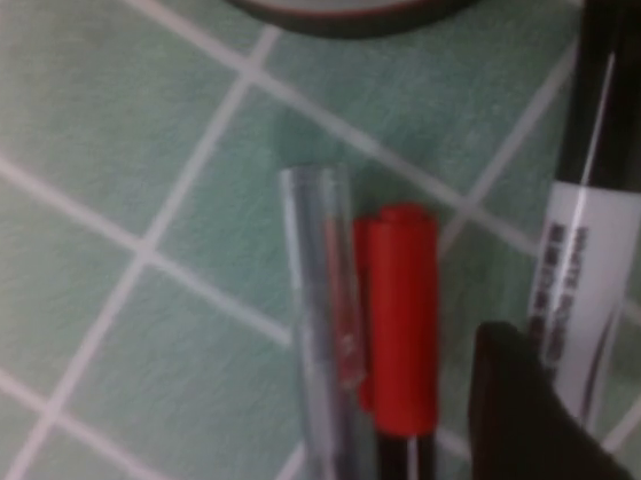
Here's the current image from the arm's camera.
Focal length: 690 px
| the spot at x=484, y=28 depth value (centimetres) | 11.9 |
| the spot at x=60, y=470 distance from viewpoint (centimetres) | 14.2 |
| distance the spot at x=60, y=470 to the marker located at x=596, y=235 (centimetres) | 11.3 |
| the spot at x=477, y=61 depth from viewpoint (centimetres) | 12.0 |
| depth reading for the spot at x=150, y=241 (centimetres) | 13.2 |
| the spot at x=78, y=401/the spot at x=579, y=351 farther from lens | spot at x=78, y=401 |
| the spot at x=221, y=163 distance from viewpoint (centimetres) | 12.8 |
| camera range to the marker located at x=596, y=235 (centimetres) | 11.2 |
